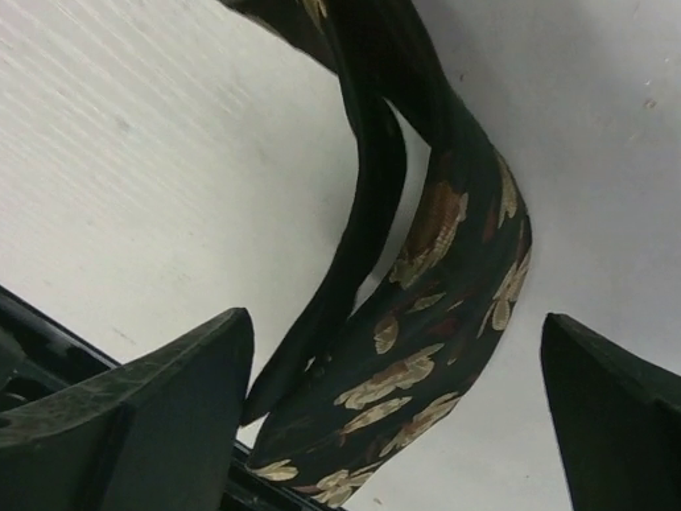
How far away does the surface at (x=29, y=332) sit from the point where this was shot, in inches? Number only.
9.8
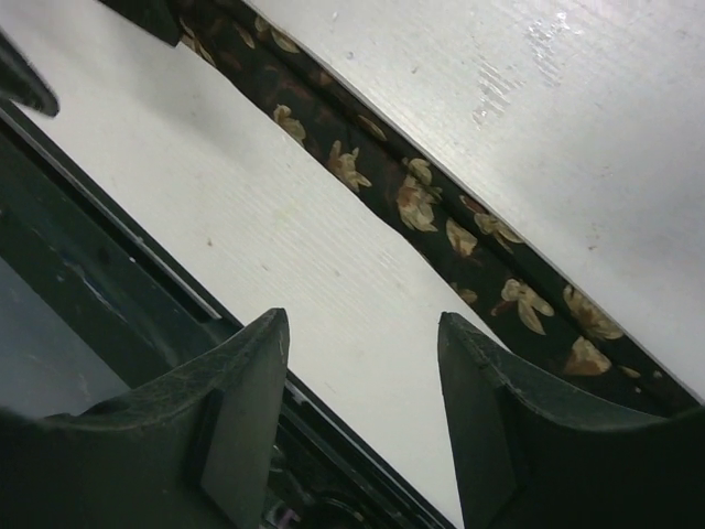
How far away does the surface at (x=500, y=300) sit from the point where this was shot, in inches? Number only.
10.0
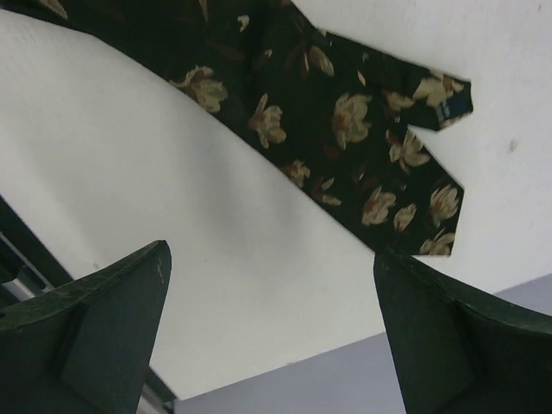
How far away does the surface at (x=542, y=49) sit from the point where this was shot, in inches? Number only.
8.8
